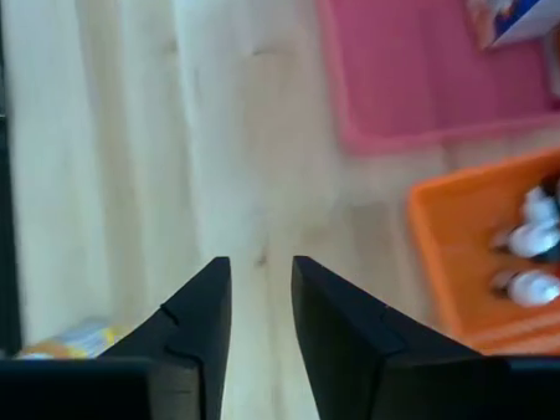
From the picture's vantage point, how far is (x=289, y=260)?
0.288 m

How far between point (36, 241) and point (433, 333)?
0.981ft

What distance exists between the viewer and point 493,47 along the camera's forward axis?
1.002 feet

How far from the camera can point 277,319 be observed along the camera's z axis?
284 mm

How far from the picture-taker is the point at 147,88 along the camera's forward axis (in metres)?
0.298

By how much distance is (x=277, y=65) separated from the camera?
30.2 centimetres

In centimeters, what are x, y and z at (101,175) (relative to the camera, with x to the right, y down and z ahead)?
(-13.4, -2.6, 29.0)

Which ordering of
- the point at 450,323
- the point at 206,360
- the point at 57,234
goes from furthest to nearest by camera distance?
the point at 57,234 > the point at 450,323 > the point at 206,360

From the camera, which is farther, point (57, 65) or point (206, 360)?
point (57, 65)

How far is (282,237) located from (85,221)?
0.147 metres

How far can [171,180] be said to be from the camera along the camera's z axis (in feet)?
0.957

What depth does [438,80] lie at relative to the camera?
0.303m

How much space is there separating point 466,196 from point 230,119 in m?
0.173

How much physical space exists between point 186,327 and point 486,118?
0.295 meters

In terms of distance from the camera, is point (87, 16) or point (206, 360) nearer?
point (206, 360)

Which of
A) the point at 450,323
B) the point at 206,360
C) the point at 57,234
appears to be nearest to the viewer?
the point at 206,360

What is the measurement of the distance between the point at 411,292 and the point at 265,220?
4.38 inches

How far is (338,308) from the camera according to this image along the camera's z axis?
7.7 cm

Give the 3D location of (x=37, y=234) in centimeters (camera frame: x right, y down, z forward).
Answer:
(-18.2, 1.8, 28.5)

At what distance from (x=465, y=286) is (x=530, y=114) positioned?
0.128m

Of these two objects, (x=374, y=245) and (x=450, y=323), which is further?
(x=374, y=245)

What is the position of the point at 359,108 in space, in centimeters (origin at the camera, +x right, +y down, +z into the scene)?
(5.6, -7.3, 30.0)

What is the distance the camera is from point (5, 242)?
283mm
